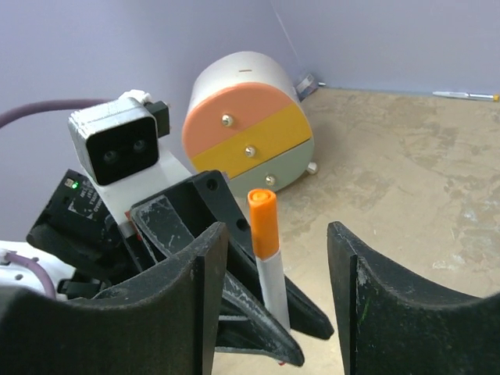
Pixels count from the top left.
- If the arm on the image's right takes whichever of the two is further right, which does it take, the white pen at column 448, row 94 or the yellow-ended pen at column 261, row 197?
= the white pen
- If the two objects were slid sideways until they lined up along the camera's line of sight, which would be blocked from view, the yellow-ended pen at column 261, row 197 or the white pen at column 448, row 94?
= the white pen
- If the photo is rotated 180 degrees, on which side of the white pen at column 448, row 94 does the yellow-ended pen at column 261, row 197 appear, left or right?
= right
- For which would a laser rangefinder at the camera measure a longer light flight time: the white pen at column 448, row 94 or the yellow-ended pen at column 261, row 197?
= the white pen
